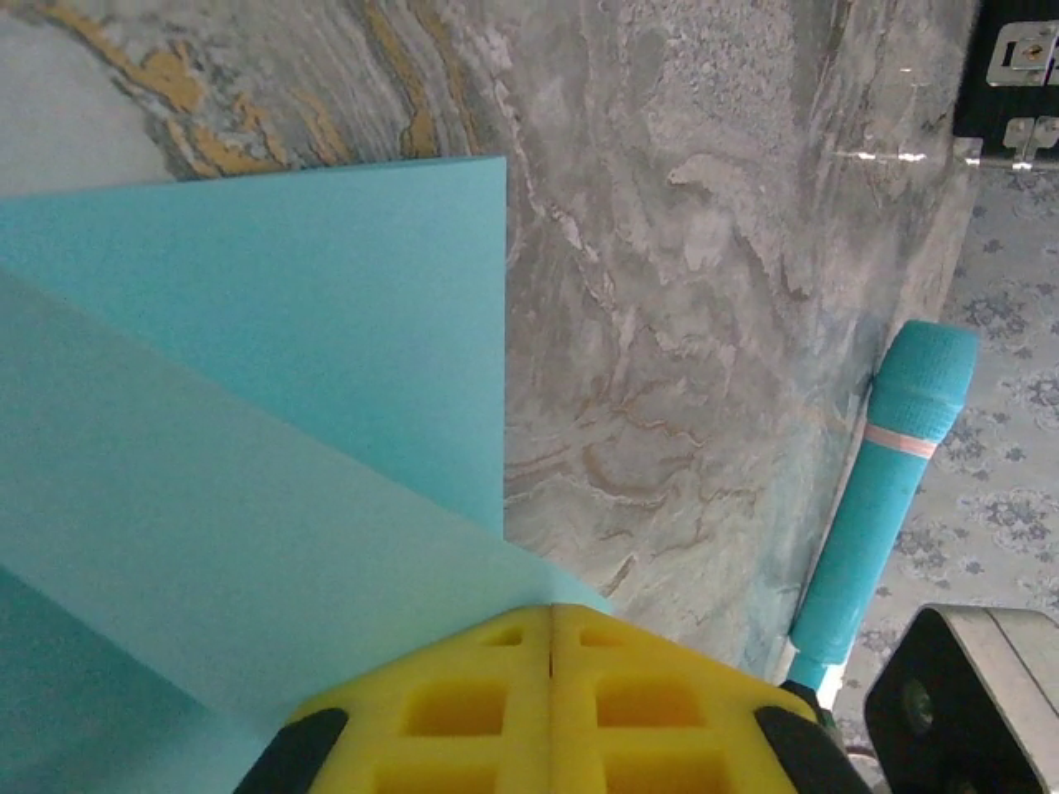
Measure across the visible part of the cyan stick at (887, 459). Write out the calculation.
Actual size ≈ 22.8 cm
Opposite edges: (788, 677), (948, 326)
Size in pixels = √((948 - 788)² + (677 - 326)²) = 386 px
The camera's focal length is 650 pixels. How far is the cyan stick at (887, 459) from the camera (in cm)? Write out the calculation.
Distance = focal length · actual size / size in pixels = 650 · 22.8 / 386 = 38.4 cm
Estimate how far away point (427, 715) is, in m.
0.07
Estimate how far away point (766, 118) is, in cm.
16.6
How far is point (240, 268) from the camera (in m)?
0.07
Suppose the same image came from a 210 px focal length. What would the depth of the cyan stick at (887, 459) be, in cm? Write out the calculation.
Distance = focal length · actual size / size in pixels = 210 · 22.8 / 386 = 12.4 cm
